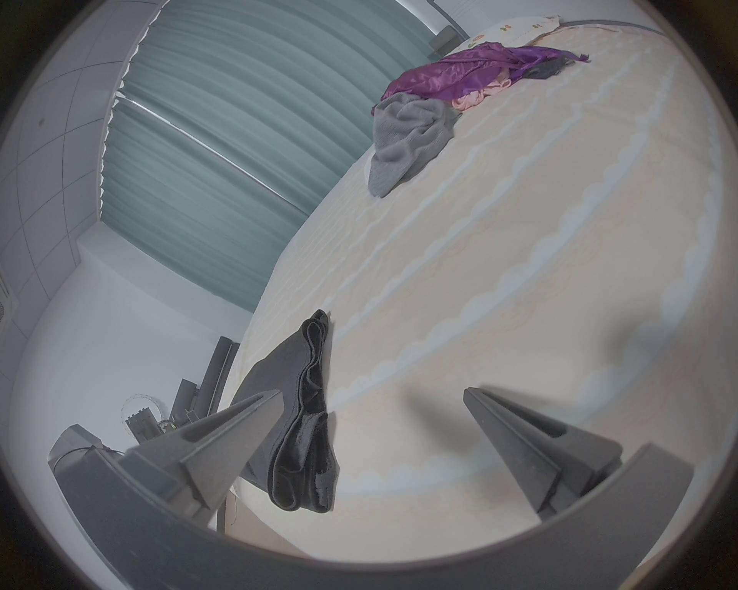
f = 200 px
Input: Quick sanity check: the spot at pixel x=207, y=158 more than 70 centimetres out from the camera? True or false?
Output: true
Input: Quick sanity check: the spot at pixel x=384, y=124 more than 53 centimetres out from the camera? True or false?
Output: false
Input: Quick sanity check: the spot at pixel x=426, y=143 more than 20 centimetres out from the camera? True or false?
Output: true
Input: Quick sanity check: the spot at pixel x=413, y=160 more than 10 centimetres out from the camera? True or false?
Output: true
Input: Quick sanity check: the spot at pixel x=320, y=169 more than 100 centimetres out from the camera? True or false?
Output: true
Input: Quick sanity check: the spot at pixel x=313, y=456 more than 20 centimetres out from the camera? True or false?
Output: false
